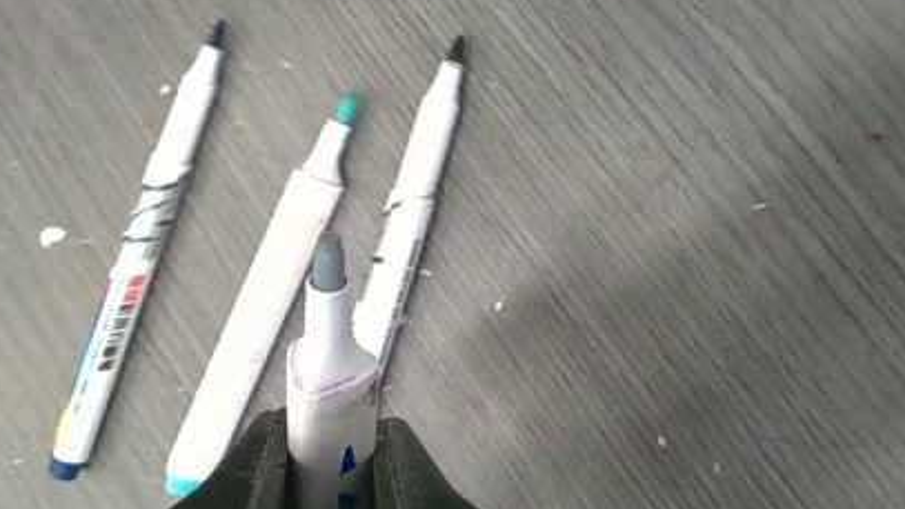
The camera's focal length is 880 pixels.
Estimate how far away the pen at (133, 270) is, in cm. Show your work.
True size ≈ 13.3 cm
Opposite edges: (63, 478), (219, 20)
Size in the image = √((219 - 63)² + (478 - 20)²) = 484 px
Depth = focal length × true size / size in the image = 880 × 13.3 / 484 = 24.2 cm
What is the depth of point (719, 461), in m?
0.18
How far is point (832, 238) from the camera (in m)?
0.16
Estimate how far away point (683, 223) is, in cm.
17.5
